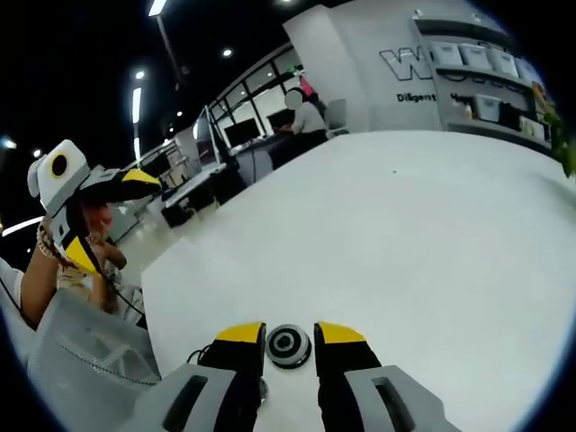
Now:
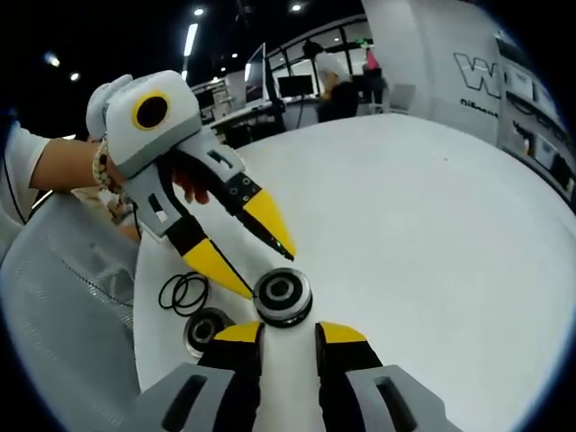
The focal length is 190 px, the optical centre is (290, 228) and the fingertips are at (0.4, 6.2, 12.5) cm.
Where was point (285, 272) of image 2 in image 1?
[285, 328]
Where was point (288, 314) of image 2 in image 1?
[292, 360]
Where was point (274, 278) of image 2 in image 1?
[278, 334]
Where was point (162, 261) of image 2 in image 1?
[171, 339]
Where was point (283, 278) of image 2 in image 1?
[285, 333]
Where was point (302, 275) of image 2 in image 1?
[299, 329]
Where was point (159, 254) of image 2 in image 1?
[166, 333]
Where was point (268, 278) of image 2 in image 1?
[273, 335]
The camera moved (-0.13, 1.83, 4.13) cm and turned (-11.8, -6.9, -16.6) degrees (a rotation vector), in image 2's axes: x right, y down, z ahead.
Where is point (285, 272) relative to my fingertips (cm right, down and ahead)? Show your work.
Match in image 1: (285, 328)
Lens distortion: small
Corrected for the turn = (285, 328) rotated by (11.8, 6.9, 16.6) degrees = (286, 281)
Shift in y = 281 - 272 = 9 px, too small to triangulate
Depth ≈ 13.7 cm
Right of the camera = (x - centre x) × depth / focal length = (285 - 290) × 13.7 / 190 = -0.4 cm
Down from the camera = (y - centre y) × depth / focal length = (272 - 228) × 13.7 / 190 = 3.2 cm
Offset = (right, down, depth) - fingertips = (-0.4, 3.2, 13.7) - (0.4, 6.2, 12.5) = (-0.8, -3.0, 1.2) cm
Between the fingers? no
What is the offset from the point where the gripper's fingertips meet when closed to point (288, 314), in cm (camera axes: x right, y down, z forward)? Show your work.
Match in image 1: (292, 360)
Lens distortion: too large to triangulate
Depth ≈ 11.4 cm
Right of the camera ≈ -0.1 cm
Down from the camera ≈ 5.5 cm
Offset = (right, down, depth) - fingertips = (-0.1, 5.5, 11.4) - (0.4, 6.2, 12.5) = (-0.5, -0.7, -1.1) cm
Between the fingers? yes
